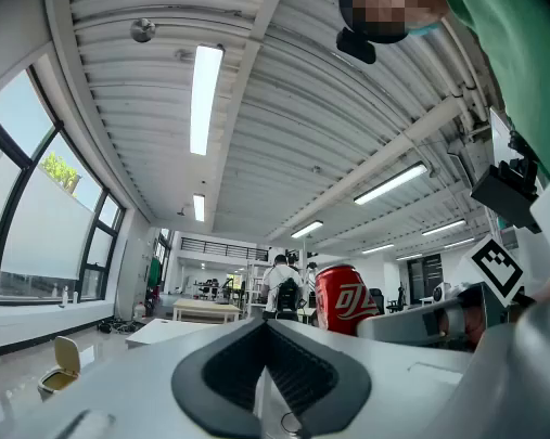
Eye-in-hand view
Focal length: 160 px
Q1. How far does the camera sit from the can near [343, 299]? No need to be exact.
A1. I'd say 16 cm.

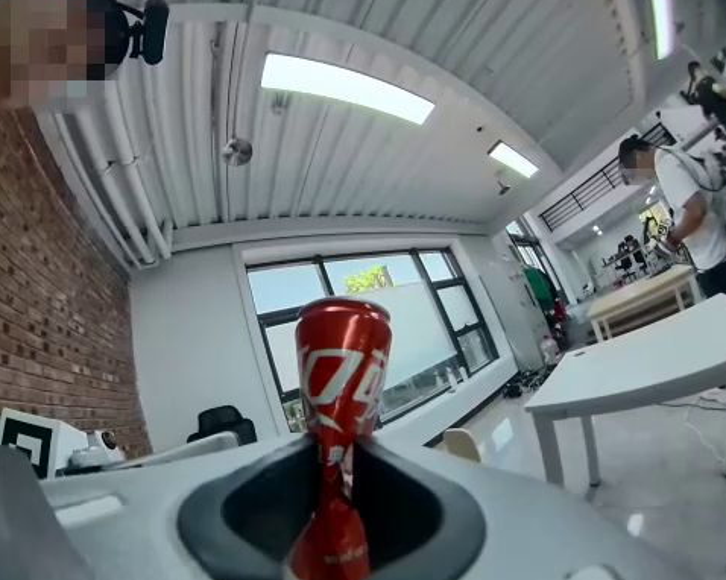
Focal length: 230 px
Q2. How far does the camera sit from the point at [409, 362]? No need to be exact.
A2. I'd say 285 cm.

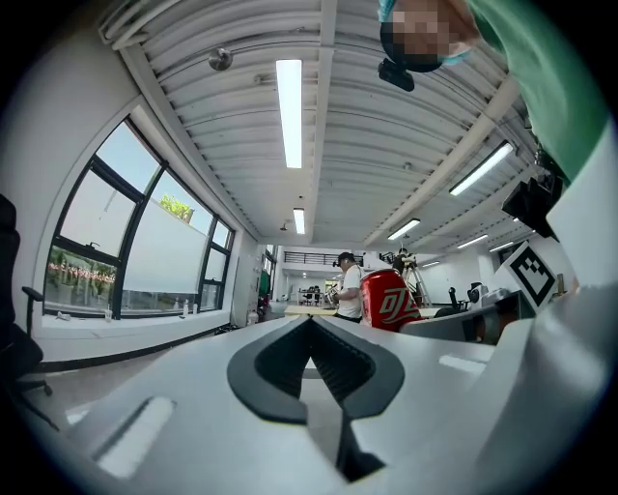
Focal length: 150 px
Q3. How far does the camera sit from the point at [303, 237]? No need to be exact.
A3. I'd say 503 cm.

